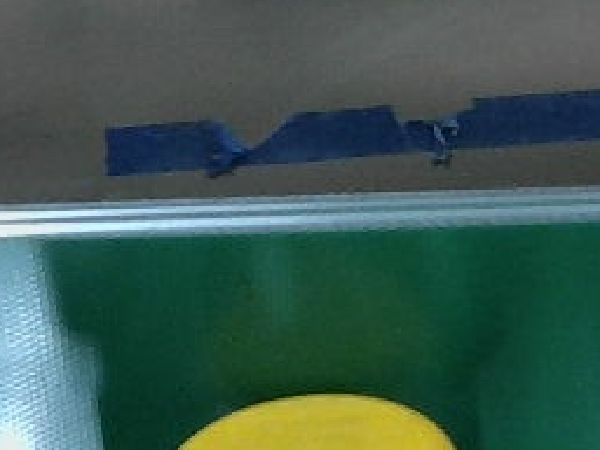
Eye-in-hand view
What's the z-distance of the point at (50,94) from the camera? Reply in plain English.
The point at (50,94) has a depth from the camera of 221 millimeters.
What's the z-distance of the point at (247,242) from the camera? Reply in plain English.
The point at (247,242) has a depth from the camera of 157 millimeters.
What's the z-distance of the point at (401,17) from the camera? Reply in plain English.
The point at (401,17) has a depth from the camera of 216 millimeters.
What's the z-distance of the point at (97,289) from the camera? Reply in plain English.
The point at (97,289) has a depth from the camera of 159 millimeters.
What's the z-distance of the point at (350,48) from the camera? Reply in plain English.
The point at (350,48) has a depth from the camera of 218 millimeters.
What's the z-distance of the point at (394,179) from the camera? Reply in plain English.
The point at (394,179) has a depth from the camera of 221 millimeters.
